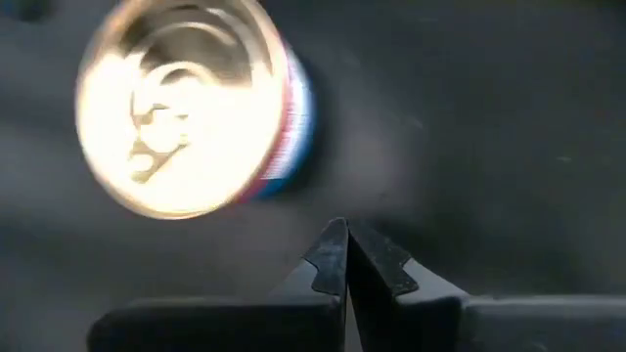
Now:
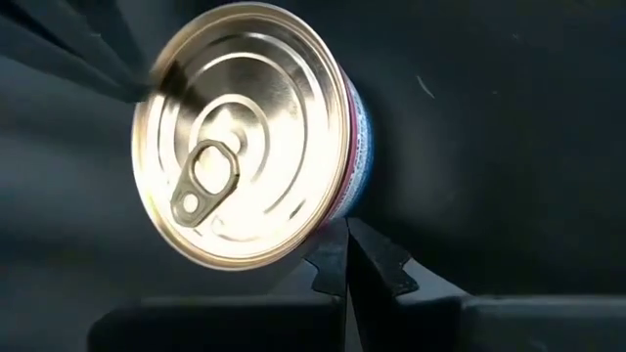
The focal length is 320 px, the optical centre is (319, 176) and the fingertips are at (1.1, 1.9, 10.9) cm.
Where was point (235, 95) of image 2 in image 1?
[186, 63]
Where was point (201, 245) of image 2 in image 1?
[150, 201]
